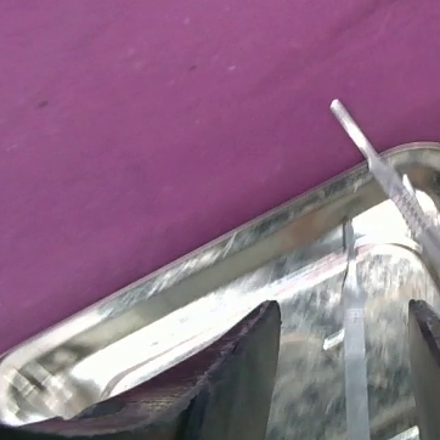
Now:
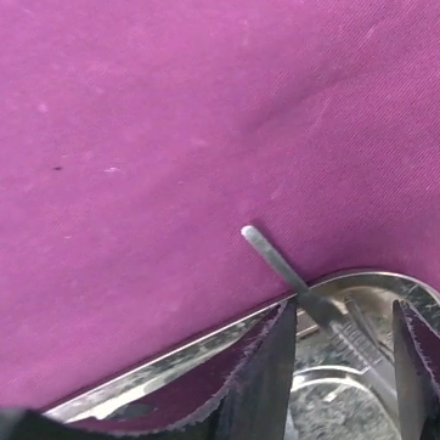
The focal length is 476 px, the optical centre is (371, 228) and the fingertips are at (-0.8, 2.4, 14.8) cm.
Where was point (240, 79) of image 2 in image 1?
out of view
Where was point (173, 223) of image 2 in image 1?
[276, 106]
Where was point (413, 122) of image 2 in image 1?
out of view
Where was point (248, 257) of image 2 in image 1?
[334, 130]
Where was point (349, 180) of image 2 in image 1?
[406, 72]
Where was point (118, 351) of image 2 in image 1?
[236, 203]
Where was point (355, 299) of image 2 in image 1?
[409, 174]
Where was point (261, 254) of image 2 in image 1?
[342, 129]
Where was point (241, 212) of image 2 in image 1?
[327, 97]
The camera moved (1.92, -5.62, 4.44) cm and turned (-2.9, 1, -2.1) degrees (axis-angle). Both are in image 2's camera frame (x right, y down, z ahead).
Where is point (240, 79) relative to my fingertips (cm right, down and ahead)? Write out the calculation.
Same point in image 1: out of view, so can't triangulate
Depth: about 12.8 cm
Right of the camera = (x - centre x) * depth / focal length = (240 - 371) * 12.8 / 476 = -3.5 cm
Down from the camera = (y - centre y) * depth / focal length = (79 - 228) * 12.8 / 476 = -4.0 cm
From the fingertips = (right, down, depth) - fingertips = (-3.5, -4.0, 12.8) - (-0.8, 2.4, 14.8) = (-2.7, -6.4, -2.0) cm
Between the fingers? no
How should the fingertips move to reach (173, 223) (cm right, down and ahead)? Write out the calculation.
Same point in image 1: (276, 106)
Lens distortion: small
With the camera's turn undone = (276, 106) rotated by (2.9, -1, 2.1) degrees = (271, 76)
Disparity in y = 76 - 223 = -147 px
Pixels from centre = 76 - 228 = -152 px
Depth = (focal length * move down - pixels from centre * move ahead) / disparity = (476 * (-5.62) - (-152) * 4.44) / (-147) = (-2675.12 - (-674.88)) / (-147) = -2000.24 / (-147) = 13.6 cm
Right of the camera = (x - centre x) * depth / focal length = (173 - 371) * 13.6 / 476 = -5.7 cm
Down from the camera = (y - centre y) * depth / focal length = (223 - 228) * 13.6 / 476 = -0.1 cm
From the fingertips = (right, down, depth) - fingertips = (-5.7, -0.1, 13.6) - (-0.8, 2.4, 14.8) = (-4.9, -2.5, -1.2) cm
Between the fingers? no
